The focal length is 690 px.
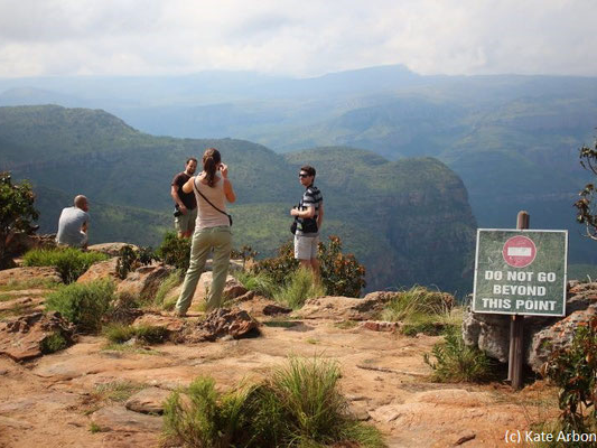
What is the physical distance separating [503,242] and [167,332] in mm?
3447

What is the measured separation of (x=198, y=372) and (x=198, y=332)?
138 cm

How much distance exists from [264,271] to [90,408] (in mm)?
7090

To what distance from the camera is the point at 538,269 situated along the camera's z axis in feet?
18.7

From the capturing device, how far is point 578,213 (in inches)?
560

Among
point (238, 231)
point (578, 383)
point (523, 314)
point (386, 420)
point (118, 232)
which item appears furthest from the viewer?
point (238, 231)

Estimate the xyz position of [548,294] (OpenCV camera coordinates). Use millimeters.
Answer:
(2016, 565, 5625)

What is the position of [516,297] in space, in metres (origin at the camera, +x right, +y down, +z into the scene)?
(1.78, 0.60, 5.68)

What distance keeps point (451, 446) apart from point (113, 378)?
2.78 metres

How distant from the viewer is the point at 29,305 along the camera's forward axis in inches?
334

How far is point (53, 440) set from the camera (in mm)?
4328

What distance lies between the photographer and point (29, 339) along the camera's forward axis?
21.8 ft

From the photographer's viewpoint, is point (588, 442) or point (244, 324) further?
point (244, 324)

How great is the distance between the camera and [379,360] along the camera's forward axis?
641 centimetres

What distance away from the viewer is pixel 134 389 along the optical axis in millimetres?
5286

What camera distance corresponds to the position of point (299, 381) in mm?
4587

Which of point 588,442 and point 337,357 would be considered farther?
point 337,357

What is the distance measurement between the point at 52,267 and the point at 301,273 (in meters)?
4.25

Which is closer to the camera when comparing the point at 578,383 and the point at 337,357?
the point at 578,383

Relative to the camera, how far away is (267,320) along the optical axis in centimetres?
805

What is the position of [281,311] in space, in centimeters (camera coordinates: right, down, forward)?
(-21, 112, 882)

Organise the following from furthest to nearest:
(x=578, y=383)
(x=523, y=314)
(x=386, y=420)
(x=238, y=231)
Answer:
(x=238, y=231)
(x=523, y=314)
(x=386, y=420)
(x=578, y=383)

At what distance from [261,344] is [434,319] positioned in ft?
7.46
